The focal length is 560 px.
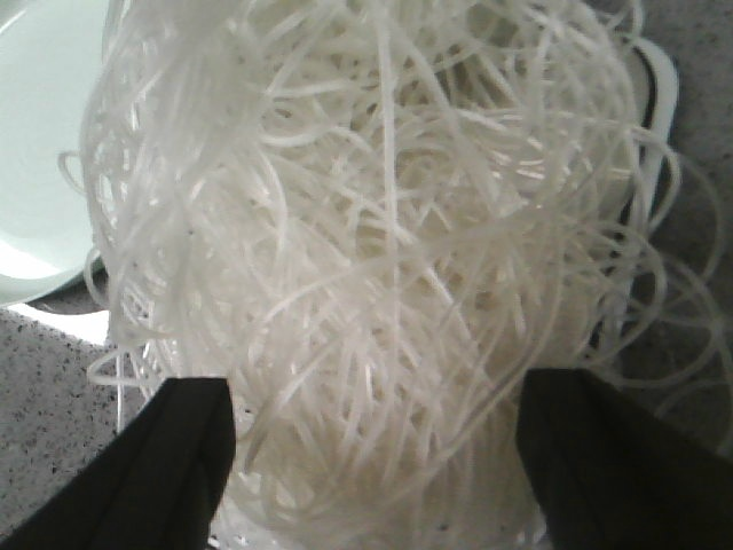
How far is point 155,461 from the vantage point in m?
0.08

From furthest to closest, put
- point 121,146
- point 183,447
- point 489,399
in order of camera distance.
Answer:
point 121,146 > point 489,399 > point 183,447

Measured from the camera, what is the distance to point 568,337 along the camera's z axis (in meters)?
0.15

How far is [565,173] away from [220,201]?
0.10m

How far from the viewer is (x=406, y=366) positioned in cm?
14.2

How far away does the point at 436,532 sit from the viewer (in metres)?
0.14

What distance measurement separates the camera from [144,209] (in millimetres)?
156

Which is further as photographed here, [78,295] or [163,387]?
[78,295]

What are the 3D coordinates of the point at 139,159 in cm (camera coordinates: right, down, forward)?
(-6.3, -2.8, 15.4)

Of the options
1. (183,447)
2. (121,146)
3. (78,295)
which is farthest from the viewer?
(78,295)

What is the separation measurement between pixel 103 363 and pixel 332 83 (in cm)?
16.5

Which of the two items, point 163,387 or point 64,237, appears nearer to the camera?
point 163,387

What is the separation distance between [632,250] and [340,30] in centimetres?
11.2

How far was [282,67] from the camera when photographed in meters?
0.16

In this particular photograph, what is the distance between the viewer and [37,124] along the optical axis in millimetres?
285

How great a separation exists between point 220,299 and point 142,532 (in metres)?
0.09

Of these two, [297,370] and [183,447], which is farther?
[297,370]

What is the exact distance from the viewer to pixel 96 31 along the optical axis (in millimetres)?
281

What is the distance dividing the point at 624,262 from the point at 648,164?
0.03 meters

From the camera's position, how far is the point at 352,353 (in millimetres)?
142

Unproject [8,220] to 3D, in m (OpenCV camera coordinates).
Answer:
(-0.179, -0.021, 0.279)

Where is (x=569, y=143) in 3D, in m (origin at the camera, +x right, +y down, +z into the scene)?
(0.058, -0.035, 0.165)

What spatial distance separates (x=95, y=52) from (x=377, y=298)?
224 millimetres
